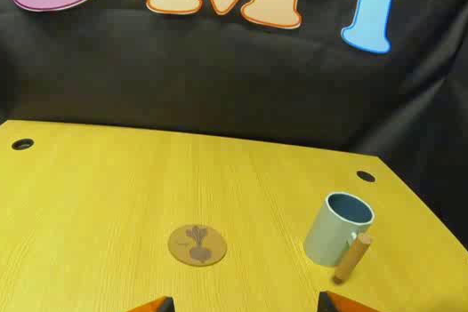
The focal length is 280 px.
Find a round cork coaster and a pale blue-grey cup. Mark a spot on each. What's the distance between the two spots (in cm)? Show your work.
Round cork coaster: pixel (196, 240), depth ~ 39.6 cm
Pale blue-grey cup: pixel (326, 242), depth ~ 38.4 cm
Offset in the image plane ~ 18.5 cm
Depth offset = 39.6 - 38.4 = 1.2 cm
Distance = sqrt(offset in the image plane**2 + depth offset**2) = sqrt(18.5**2 + 1.2**2) = 18.5 cm
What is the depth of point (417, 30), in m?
0.621
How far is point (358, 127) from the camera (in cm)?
81.0
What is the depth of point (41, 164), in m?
0.442
